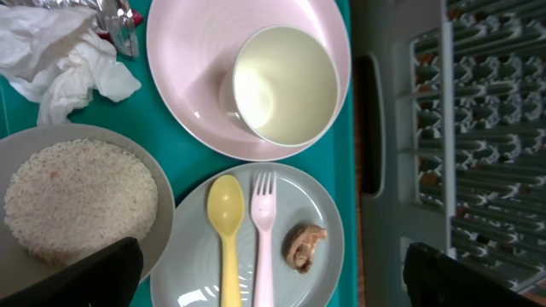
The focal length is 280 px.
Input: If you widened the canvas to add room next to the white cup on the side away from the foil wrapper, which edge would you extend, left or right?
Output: right
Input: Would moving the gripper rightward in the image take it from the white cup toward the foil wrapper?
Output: no
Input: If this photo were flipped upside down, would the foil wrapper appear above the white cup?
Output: no
